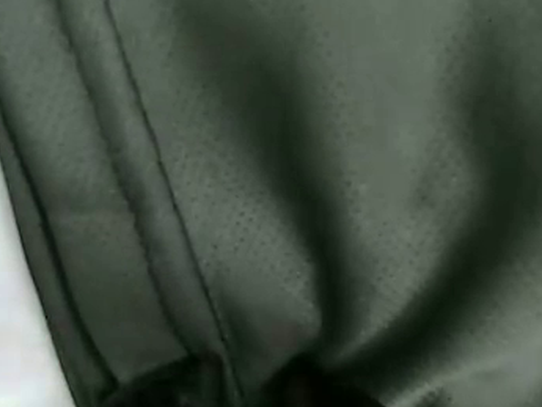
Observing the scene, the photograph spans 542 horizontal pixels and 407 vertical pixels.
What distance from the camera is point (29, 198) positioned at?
11.3cm

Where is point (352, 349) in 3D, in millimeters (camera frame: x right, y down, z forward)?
(15, 26, 124)

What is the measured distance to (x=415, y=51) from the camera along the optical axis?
0.12m

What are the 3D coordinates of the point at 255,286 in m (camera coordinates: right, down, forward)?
(-0.003, 0.014, 0.119)

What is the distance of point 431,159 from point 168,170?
0.04 metres

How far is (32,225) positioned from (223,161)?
0.03 m

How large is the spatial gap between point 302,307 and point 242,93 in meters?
0.04

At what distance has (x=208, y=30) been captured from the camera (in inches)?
4.39

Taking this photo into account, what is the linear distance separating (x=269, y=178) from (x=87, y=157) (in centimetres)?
3.0

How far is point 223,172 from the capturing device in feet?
0.38

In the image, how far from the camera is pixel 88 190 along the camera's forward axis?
115 mm

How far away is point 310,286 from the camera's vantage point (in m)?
0.12

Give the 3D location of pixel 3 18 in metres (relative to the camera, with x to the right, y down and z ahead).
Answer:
(-0.040, -0.027, 0.108)

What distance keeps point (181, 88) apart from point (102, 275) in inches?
1.33

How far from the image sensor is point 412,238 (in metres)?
0.12

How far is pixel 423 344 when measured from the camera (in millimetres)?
123

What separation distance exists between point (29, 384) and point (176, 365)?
2.7cm

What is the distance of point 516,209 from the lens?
0.394ft
